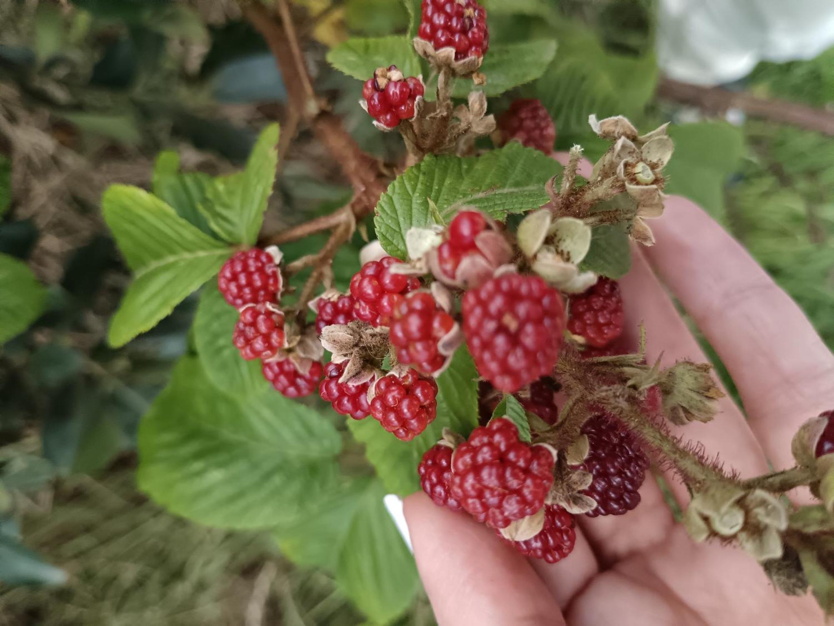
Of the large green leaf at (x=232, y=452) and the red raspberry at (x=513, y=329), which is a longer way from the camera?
the large green leaf
